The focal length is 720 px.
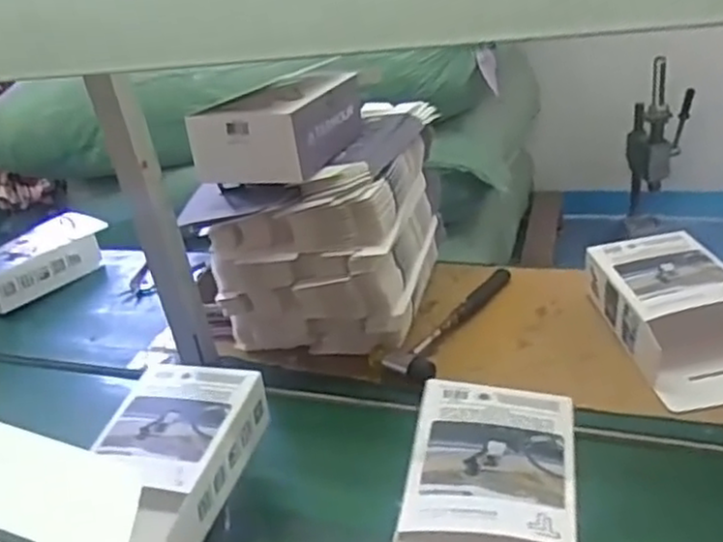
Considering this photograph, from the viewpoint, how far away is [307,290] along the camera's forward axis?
91.2cm

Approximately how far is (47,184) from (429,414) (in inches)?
85.64

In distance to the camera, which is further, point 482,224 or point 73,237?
point 482,224

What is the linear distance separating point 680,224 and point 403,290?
6.646 feet

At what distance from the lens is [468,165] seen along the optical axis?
1769mm

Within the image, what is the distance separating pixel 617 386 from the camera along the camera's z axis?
2.787 ft

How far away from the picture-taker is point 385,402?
891 mm

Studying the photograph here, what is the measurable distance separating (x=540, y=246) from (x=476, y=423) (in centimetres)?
218.0

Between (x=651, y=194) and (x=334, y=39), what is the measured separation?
2296 millimetres

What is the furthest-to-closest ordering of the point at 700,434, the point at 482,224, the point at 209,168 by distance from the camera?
the point at 482,224 → the point at 209,168 → the point at 700,434

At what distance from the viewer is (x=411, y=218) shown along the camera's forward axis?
39.52 inches

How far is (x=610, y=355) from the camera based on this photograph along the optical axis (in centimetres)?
89.1

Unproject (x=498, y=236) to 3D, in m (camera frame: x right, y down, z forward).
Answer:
(0.407, -0.102, 2.154)

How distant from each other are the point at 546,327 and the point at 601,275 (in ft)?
0.321

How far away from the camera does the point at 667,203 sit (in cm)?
265.6

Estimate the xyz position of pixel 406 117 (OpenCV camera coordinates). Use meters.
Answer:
(0.065, -0.224, 1.053)

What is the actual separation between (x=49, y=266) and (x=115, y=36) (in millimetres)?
820

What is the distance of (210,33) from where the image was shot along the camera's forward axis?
638 millimetres

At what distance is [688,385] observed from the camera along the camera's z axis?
832mm

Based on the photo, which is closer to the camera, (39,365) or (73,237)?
(39,365)

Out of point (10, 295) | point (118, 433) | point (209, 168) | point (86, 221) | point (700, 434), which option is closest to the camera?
point (118, 433)

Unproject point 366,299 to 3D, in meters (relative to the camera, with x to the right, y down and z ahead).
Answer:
(0.006, 0.035, 0.886)

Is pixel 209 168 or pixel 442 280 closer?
pixel 209 168
